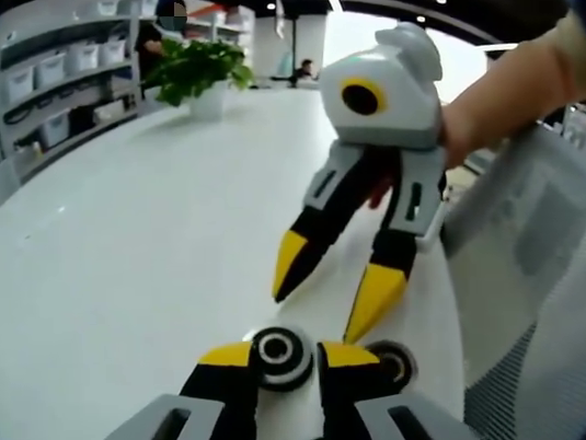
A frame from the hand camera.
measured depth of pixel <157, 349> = 0.123 meters
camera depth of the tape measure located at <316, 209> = Not in this picture
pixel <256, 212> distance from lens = 0.255 meters
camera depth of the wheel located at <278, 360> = 0.110 meters
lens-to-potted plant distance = 0.561 meters
